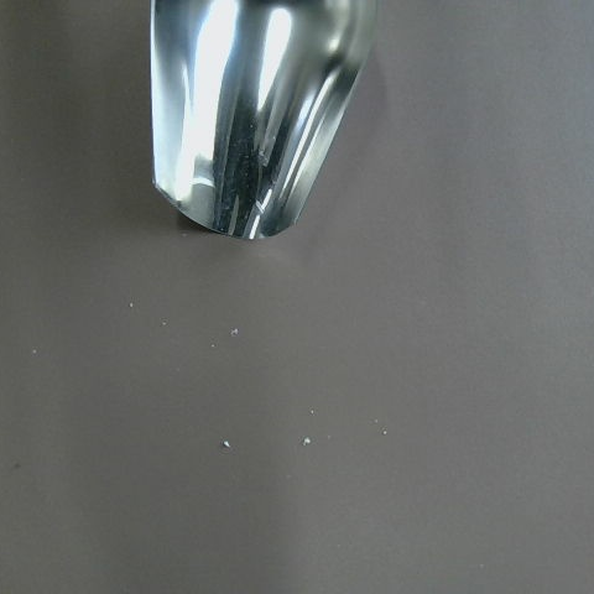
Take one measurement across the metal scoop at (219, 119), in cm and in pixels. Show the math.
Real size ≈ 8.3 cm
Edges: (152, 119), (339, 119)
Apparent size = 339 − 152 = 187 px
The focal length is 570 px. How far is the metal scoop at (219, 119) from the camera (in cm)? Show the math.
Depth = focal length × real size / apparent size = 570 × 8.3 / 187 = 25.3 cm
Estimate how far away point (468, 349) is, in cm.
27.8
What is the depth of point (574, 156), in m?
0.275
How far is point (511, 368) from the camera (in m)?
0.277
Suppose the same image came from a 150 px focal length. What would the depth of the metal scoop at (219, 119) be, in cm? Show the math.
Depth = focal length × real size / apparent size = 150 × 8.3 / 187 = 6.7 cm
